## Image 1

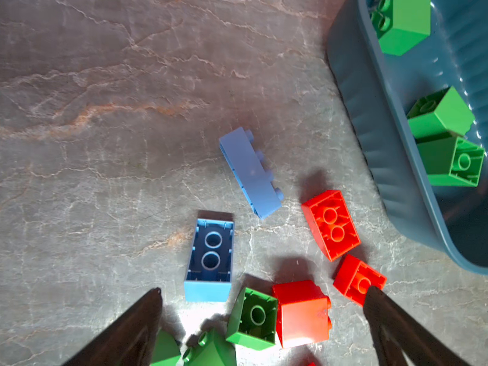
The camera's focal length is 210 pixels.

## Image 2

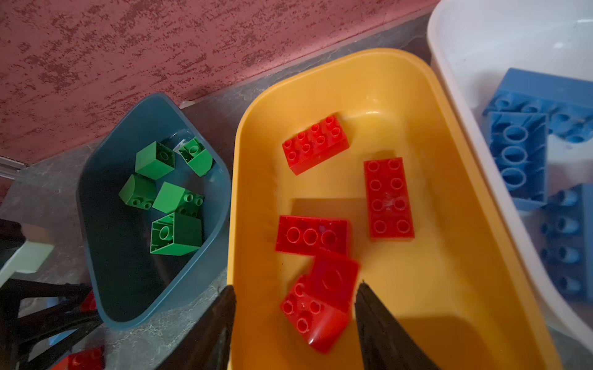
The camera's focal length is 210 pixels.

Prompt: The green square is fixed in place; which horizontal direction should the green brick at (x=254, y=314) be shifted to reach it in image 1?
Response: Right.

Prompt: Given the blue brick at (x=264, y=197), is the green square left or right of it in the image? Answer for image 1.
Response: Right.

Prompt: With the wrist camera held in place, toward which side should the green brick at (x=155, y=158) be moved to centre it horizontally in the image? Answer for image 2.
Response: Right.

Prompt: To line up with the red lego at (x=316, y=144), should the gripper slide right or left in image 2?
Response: Right.

